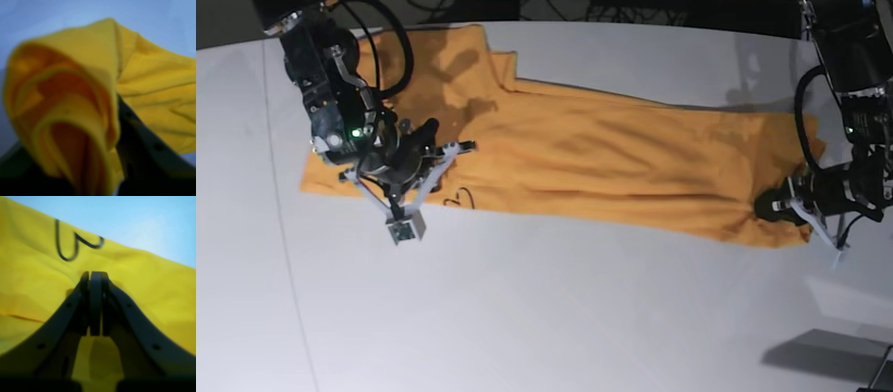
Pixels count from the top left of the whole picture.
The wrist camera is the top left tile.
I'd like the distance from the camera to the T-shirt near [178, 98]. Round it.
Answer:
8 inches
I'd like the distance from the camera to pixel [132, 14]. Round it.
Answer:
7 inches
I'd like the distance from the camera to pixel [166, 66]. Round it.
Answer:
7 inches
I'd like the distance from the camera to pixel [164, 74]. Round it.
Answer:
7 inches
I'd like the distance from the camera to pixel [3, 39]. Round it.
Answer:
5 inches
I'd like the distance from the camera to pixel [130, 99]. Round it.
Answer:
7 inches
